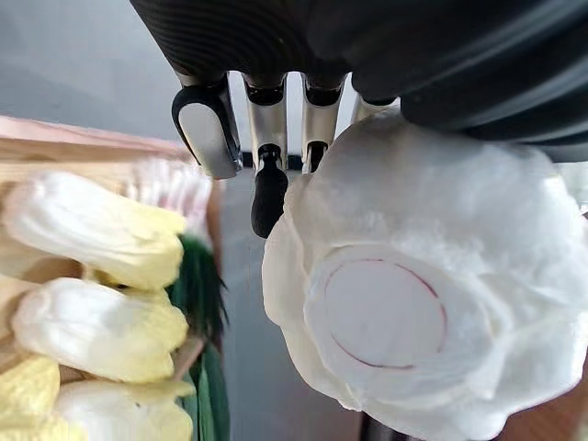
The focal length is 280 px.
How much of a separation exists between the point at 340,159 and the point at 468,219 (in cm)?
3.3

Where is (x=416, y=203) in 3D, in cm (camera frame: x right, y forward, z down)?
(2.6, 6.4, -0.6)

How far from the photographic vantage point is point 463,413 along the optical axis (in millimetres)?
72

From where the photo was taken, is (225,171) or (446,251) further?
(225,171)

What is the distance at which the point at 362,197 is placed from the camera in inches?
2.64

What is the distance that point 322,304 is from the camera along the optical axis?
0.242ft

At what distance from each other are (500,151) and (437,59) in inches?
1.18

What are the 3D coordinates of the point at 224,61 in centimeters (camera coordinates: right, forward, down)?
(-2.1, 7.6, -4.6)

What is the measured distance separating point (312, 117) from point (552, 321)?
0.357ft

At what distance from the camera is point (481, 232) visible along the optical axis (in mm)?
61

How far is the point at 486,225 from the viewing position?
61 millimetres

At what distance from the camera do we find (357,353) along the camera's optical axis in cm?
7.2

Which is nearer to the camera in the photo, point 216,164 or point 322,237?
point 322,237

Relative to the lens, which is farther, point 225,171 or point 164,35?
point 225,171

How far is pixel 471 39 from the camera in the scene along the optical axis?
0.134 ft

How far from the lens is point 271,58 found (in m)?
0.072

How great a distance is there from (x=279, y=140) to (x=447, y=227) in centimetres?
10.0

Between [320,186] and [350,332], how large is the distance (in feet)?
0.127

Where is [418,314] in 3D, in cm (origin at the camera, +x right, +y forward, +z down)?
(2.8, 6.8, 2.1)

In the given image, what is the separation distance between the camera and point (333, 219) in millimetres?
68

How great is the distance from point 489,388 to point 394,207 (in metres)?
0.051
